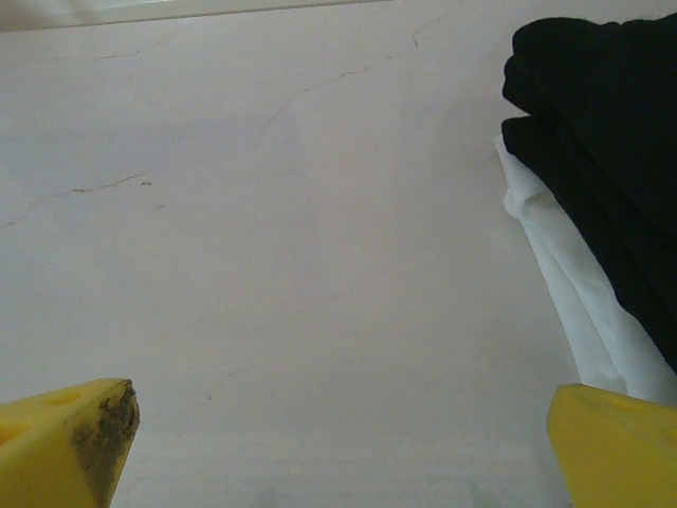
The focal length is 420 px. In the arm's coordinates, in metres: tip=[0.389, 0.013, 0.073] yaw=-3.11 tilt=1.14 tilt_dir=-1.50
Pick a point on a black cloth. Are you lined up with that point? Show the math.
Black cloth: pixel (596, 85)
Going straight down, the gripper lands at: (357, 462)
Error right in the picture ≈ 0.086 m
Error up in the picture ≈ 0.099 m
Picture right, in the arm's axes = (cos(yaw), sin(yaw)) = (cos(-3.11), sin(-3.11)) = (-1.000, -0.032)
Picture up, in the arm's axes = (-sin(yaw), cos(yaw)) = (0.032, -1.000)
Move = error right × picture right + error up × picture up = 0.086 × (-1.000, -0.032) + 0.099 × (0.032, -1.000) = (-0.083, -0.102) m
Goal = tip + move = (0.389, 0.013) + (-0.083, -0.102) = (0.306, -0.089) m
Distance to move = √((-0.083)² + (-0.102)²) = 0.132 m
Lined up (within 0.02 m)? 0.132 ≥ 0.02, so no
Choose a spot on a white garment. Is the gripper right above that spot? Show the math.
White garment: pixel (617, 357)
Going straight down, the gripper lands at: (357, 462)
Error right in the picture ≈ 0.088 m
Error up in the picture ≈ 0.027 m
Picture right, in the arm's axes = (cos(yaw), sin(yaw)) = (cos(-3.11), sin(-3.11)) = (-1.000, -0.032)
Picture up, in the arm's axes = (-sin(yaw), cos(yaw)) = (0.032, -1.000)
Move = error right × picture right + error up × picture up = 0.088 × (-1.000, -0.032) + 0.027 × (0.032, -1.000) = (-0.087, -0.030) m
Goal = tip + move = (0.389, 0.013) + (-0.087, -0.030) = (0.302, -0.017) m
Distance to move = √((-0.087)² + (-0.030)²) = 0.092 m
Lined up (within 0.02 m)? 0.092 ≥ 0.02, so no
